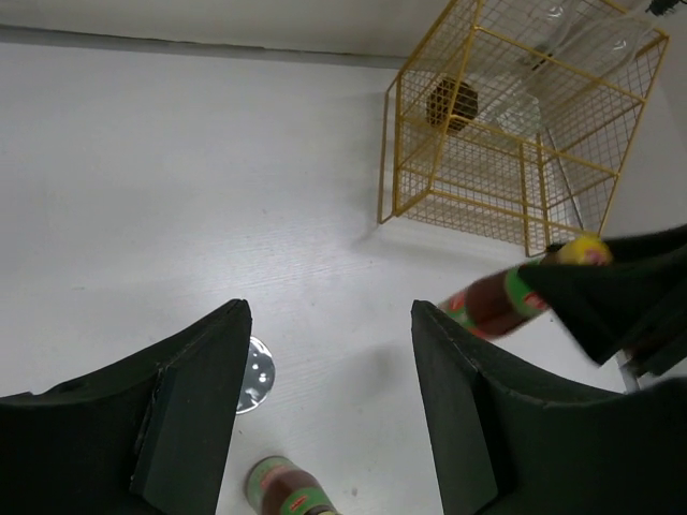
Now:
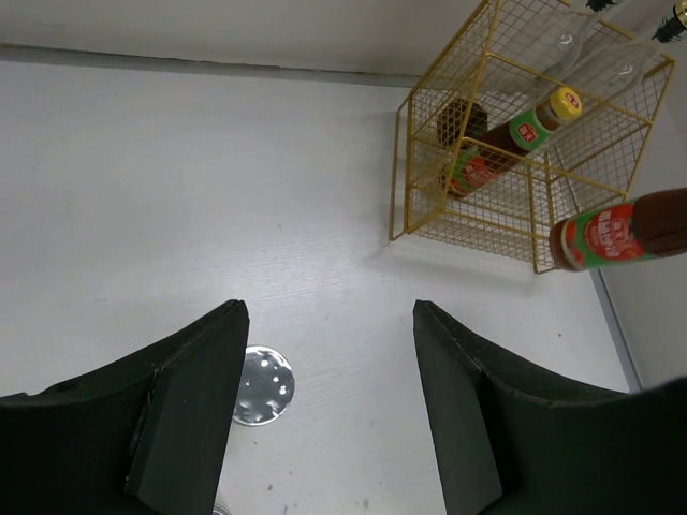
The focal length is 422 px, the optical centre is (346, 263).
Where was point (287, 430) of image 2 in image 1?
[271, 419]
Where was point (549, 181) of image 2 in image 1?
[541, 163]
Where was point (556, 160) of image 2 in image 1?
[548, 141]
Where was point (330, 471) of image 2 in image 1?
[318, 459]
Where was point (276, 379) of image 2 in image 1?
[256, 366]
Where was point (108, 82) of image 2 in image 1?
[82, 62]
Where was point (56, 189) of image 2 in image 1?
[29, 175]
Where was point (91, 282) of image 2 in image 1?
[69, 271]
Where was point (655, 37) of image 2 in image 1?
[649, 9]
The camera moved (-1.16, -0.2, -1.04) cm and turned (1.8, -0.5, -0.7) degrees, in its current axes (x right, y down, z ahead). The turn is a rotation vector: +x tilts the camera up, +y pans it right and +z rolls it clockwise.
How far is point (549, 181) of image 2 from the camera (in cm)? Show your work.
Match in image 1: (541, 163)
Lens distortion: small
With the camera's turn undone = (541, 163) rotated by (-1.8, 0.5, 0.7) degrees = (545, 179)
Parallax in x = 545 - 549 = -4 px, too small to triangulate
Depth ~ 69.6 cm
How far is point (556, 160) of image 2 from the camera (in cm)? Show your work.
Match in image 1: (548, 141)
Lens distortion: small
With the camera's turn undone = (548, 141) rotated by (-1.8, 0.5, 0.7) degrees = (552, 157)
Parallax in x = 552 - 556 = -4 px, too small to triangulate
Depth ~ 74.7 cm
